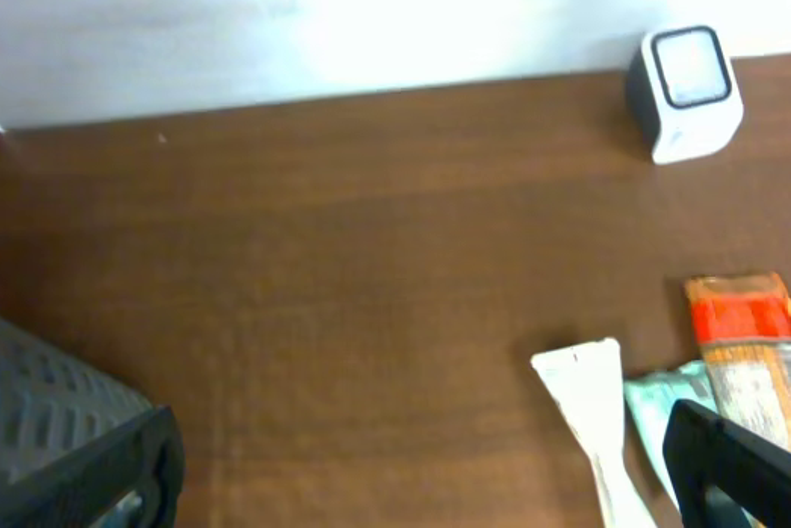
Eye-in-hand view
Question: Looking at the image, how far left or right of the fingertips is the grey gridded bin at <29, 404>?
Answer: Left 0.224 meters

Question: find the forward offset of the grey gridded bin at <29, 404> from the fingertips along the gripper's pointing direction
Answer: 0.138 meters

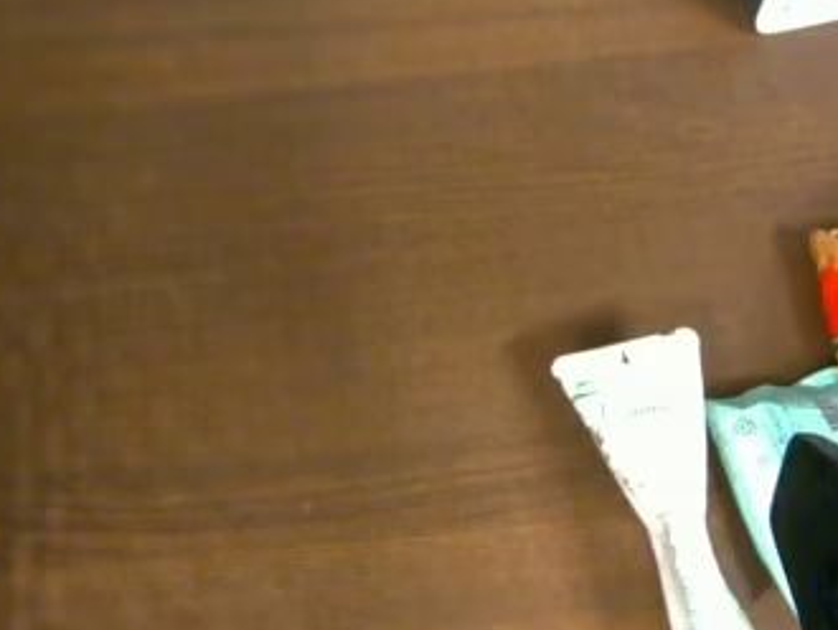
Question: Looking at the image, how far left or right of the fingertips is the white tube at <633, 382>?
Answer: Right 0.136 meters

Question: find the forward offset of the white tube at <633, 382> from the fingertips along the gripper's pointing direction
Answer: 0.275 meters

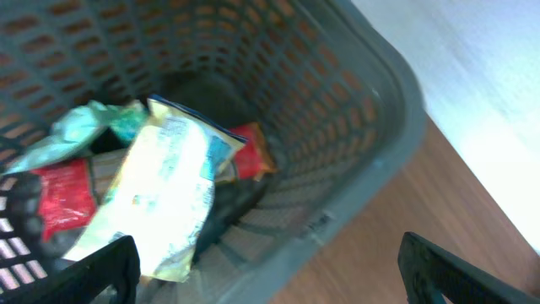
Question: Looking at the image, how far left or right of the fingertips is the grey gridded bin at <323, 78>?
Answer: Right 0.059 meters

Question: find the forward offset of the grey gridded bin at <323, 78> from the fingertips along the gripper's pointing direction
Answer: 0.240 meters

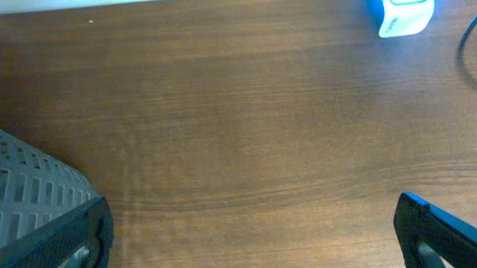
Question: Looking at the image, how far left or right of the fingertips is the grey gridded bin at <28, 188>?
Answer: Left 0.229 meters

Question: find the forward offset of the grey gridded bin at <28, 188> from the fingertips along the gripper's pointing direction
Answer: 0.152 meters

